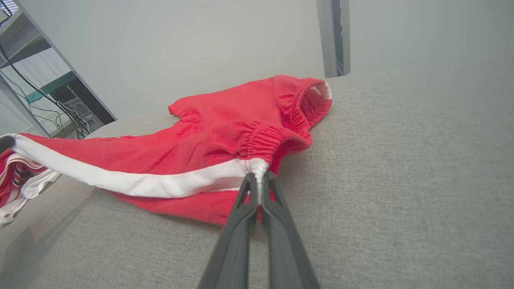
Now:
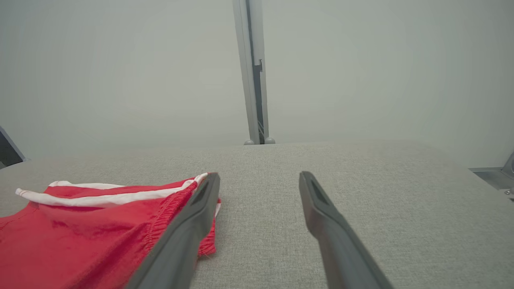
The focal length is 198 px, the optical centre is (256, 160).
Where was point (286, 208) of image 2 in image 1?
[411, 156]
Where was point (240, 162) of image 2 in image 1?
hidden
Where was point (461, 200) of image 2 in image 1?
out of view
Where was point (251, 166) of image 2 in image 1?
[339, 101]
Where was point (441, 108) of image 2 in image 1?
out of view
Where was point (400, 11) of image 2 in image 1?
out of view
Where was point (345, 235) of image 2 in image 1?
on the gripper
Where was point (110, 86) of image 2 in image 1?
[173, 40]
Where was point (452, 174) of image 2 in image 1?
out of view
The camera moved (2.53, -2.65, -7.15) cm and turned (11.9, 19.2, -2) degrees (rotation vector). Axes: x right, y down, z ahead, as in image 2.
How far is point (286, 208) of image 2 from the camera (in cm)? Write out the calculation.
Match in image 1: (411, 156)
Lens distortion: small
Without the rotation = (411, 156) rotated by (-11.9, -19.2, 2) degrees = (325, 199)
Parallax in x = 325 − 286 = 39 px
Pixels from centre = 325 − 256 = 69 px
Depth = (focal length × move right − pixels from centre × move ahead) ÷ parallax = (198 × 2.53 − 69 × (-7.15)) ÷ 39 = (500.94 − (-493.35)) ÷ 39 = 994.29 ÷ 39 = 25.5 cm
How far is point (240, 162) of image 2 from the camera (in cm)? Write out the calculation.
Match in image 1: hidden, so can't triangulate
Depth by eye ≈ 35.8 cm
